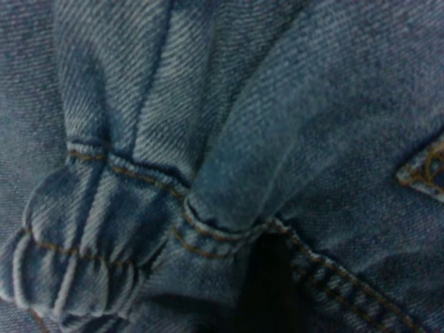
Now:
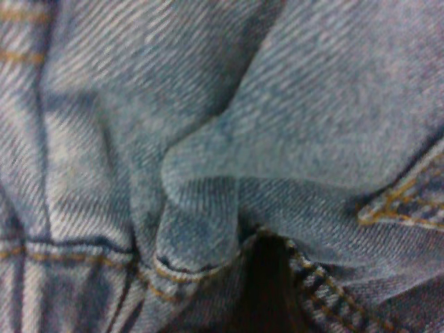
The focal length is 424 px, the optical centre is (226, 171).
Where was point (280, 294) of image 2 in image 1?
on the gripper
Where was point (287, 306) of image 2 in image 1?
on the gripper
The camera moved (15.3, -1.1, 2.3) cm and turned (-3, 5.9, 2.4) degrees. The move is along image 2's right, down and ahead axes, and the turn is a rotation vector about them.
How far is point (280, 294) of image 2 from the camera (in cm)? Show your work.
Match in image 1: it moves with the camera, so can't triangulate
Depth by eye ≈ 9.1 cm
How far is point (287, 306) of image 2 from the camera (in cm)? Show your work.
Match in image 1: it moves with the camera, so can't triangulate
Depth by eye ≈ 8.7 cm
